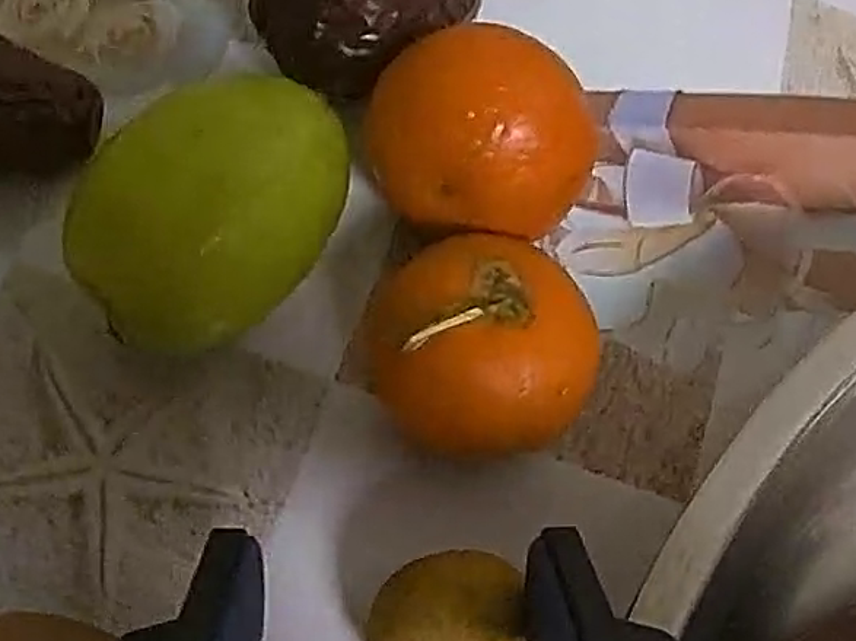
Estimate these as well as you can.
To correct an aim that landed on the small yellow fruit @ (449, 615) when the green fruit @ (207, 209) was the target, which way in the image should it move, right or left?
A) left
B) right
Answer: A
Which word wrongly describes where the small yellow fruit @ (449, 615) is relative to the green fruit @ (207, 209), right or left?
A) right
B) left
Answer: B
